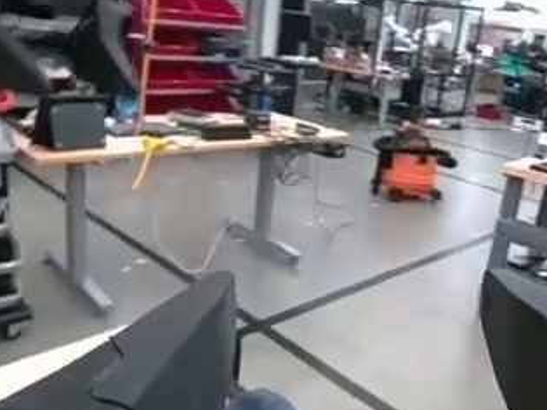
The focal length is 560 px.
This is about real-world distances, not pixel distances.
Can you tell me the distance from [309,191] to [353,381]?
242.1 cm

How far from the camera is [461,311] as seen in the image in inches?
116.82

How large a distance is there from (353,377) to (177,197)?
88.56 inches

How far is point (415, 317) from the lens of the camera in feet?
9.458

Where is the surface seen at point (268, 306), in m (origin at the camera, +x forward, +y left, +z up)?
(2.828, 0.022, -0.508)

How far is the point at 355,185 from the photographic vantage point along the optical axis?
16.138ft

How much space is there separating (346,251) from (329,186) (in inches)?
50.52

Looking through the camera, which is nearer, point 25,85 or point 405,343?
point 25,85

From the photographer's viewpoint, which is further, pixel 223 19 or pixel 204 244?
pixel 223 19

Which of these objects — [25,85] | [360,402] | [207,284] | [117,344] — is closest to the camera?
[117,344]

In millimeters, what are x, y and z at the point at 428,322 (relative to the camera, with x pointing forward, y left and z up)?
(2836, -792, -598)

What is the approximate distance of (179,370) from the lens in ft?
0.241

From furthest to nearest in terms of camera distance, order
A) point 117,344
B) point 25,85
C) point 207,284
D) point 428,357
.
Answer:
point 428,357
point 25,85
point 207,284
point 117,344

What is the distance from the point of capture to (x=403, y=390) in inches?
90.30

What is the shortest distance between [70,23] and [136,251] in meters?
2.939

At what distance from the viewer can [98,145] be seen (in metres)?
2.425

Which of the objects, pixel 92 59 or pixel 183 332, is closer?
pixel 183 332

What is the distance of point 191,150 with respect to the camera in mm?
2588

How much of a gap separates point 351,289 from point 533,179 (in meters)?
1.115

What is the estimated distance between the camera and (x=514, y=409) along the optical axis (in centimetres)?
9.1

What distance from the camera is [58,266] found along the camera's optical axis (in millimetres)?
2944

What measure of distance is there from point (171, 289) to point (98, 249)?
611 millimetres

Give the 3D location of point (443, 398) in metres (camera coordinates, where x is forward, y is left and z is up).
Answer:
(2.255, -0.694, -0.786)
